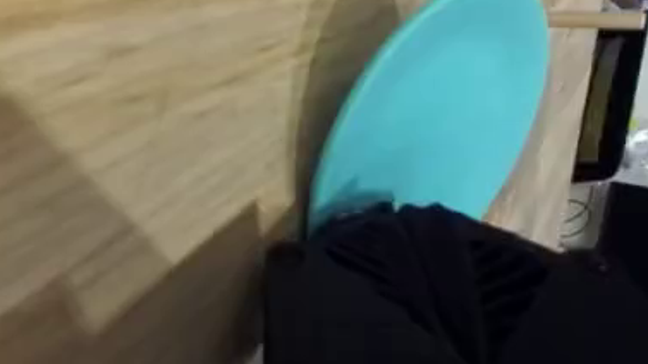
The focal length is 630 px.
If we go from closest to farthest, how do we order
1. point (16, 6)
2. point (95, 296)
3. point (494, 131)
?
1. point (16, 6)
2. point (95, 296)
3. point (494, 131)

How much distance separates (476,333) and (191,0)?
0.315 ft

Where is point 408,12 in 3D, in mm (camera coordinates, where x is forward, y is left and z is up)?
(234, -30, 62)

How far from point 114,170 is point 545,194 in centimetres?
71.9

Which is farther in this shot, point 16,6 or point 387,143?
point 387,143

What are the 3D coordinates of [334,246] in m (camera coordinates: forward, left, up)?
(0.170, -0.002, -0.017)

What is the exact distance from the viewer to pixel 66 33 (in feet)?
0.31

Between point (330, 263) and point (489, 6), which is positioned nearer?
point (330, 263)

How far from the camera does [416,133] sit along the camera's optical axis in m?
0.20

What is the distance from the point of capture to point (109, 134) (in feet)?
0.35

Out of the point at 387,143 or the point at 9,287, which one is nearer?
the point at 9,287

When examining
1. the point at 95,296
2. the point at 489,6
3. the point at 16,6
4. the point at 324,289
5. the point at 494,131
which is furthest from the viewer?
the point at 494,131

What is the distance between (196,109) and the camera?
12.8 cm

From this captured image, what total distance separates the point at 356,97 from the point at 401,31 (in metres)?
0.02

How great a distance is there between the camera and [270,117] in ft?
0.51

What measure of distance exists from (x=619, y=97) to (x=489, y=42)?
4.197 ft

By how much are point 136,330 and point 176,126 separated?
0.04 metres

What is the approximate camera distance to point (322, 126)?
16.8 centimetres

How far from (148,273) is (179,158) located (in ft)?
0.08

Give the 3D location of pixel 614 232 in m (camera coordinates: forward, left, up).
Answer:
(2.382, -1.027, -0.180)

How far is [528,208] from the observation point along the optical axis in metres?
0.64

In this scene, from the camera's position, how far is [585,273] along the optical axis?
0.551ft

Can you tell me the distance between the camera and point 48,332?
4.02 inches
